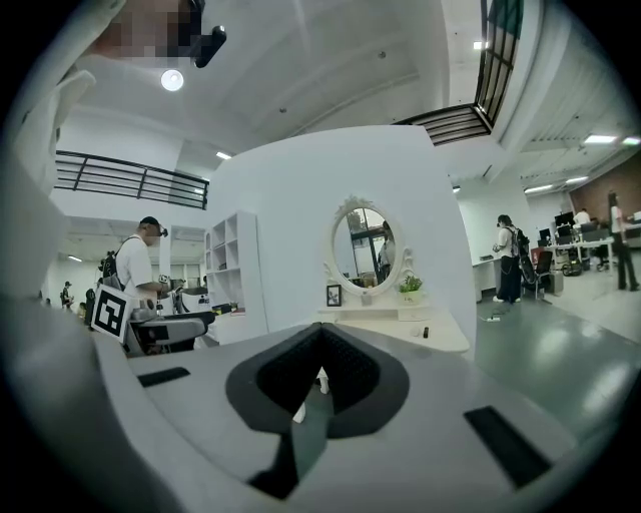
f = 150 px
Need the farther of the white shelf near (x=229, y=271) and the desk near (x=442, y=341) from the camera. white shelf
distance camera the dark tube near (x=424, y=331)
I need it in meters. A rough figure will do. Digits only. 0.59
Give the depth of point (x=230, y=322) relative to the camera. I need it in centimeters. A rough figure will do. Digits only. 133
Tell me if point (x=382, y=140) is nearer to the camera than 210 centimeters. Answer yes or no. yes
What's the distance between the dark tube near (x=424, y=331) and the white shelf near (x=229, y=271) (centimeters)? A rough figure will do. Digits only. 193
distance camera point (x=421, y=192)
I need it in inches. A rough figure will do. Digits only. 36
